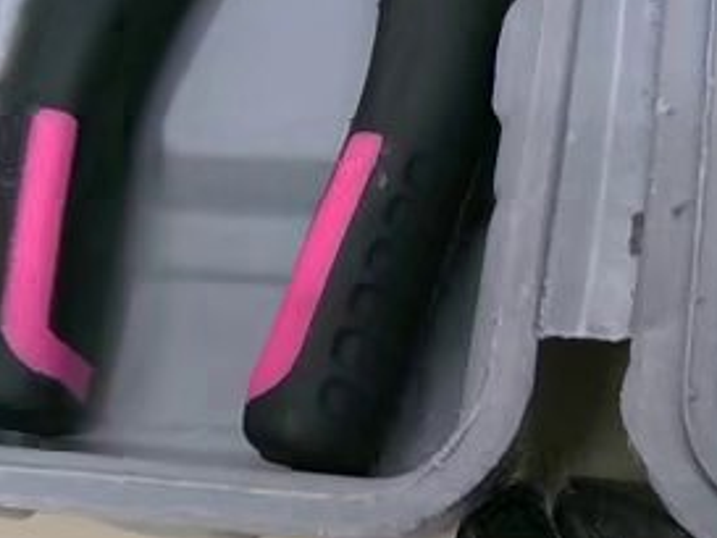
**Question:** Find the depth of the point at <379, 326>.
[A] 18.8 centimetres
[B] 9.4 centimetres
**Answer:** [B]

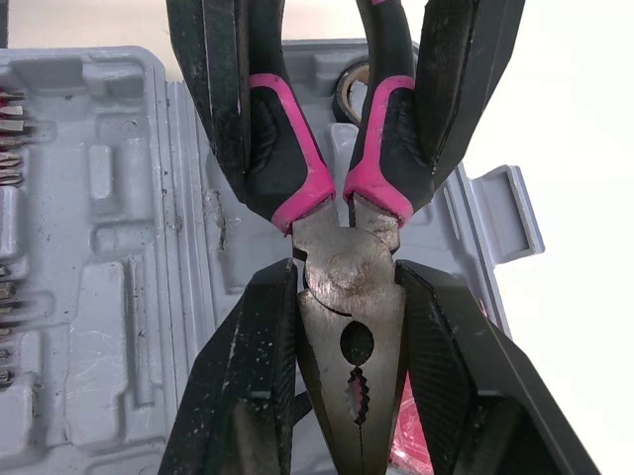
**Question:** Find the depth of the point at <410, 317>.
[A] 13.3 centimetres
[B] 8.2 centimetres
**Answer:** [B]

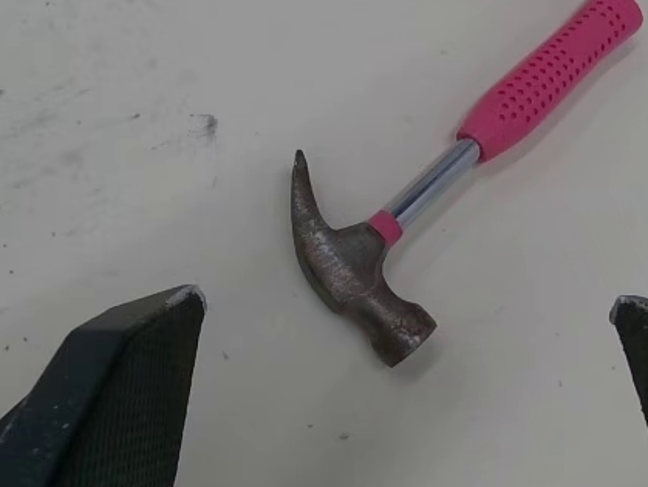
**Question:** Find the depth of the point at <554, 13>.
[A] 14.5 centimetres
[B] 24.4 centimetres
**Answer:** [B]

